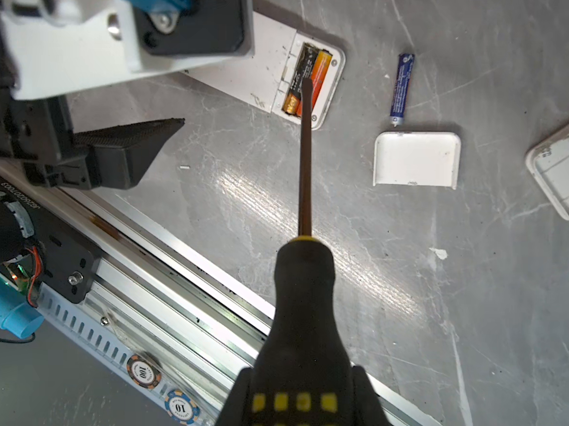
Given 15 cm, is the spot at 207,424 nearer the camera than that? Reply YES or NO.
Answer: NO
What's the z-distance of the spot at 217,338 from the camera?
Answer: ~33.5 cm
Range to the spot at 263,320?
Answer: ~31.5 cm
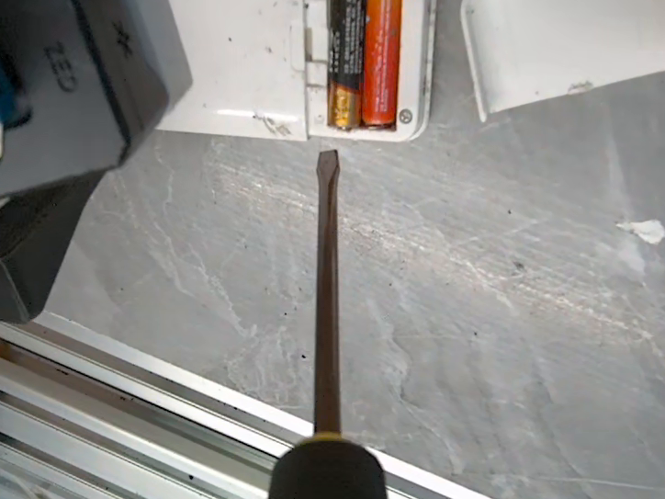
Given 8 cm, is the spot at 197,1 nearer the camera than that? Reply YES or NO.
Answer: NO
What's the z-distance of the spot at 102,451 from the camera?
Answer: ~31.7 cm
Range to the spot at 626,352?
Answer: ~21.1 cm
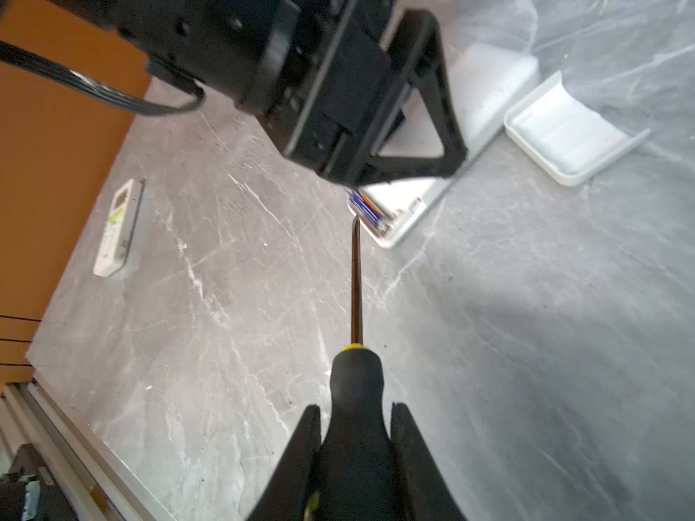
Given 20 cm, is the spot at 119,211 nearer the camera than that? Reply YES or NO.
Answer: NO
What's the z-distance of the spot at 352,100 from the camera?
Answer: ~10.1 cm
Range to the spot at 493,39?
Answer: ~19.5 cm
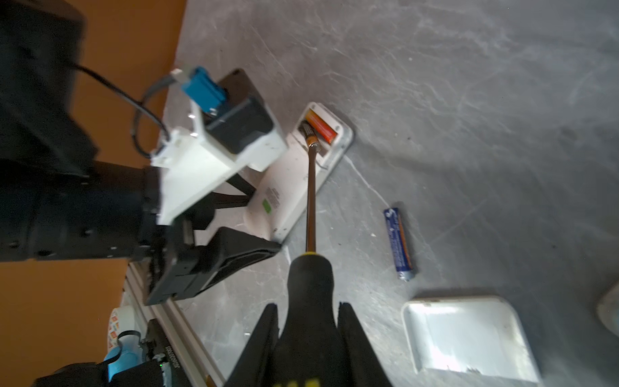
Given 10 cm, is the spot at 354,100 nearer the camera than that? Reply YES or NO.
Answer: NO
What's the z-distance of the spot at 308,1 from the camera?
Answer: ~23.9 cm
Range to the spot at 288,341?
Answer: ~7.1 cm
